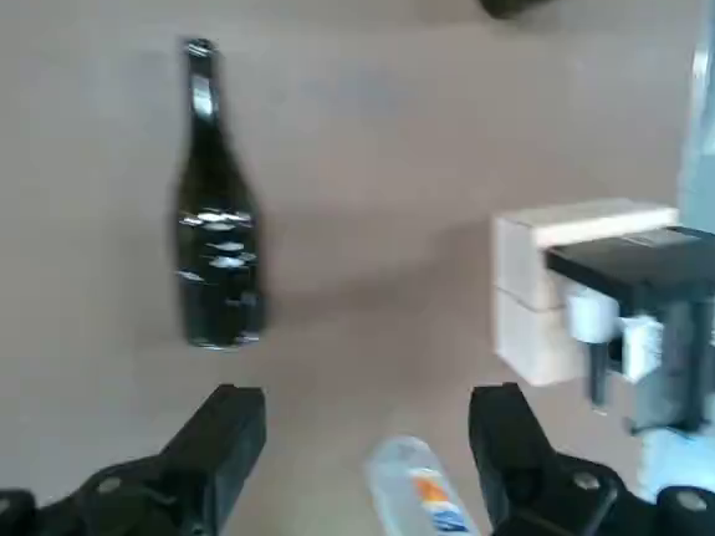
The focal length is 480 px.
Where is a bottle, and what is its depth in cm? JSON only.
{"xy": [216, 255], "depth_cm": 45.4}
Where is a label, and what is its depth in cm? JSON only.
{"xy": [445, 516], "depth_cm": 51.0}
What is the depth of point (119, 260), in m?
0.501
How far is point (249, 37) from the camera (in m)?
0.492
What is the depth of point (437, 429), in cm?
67.1
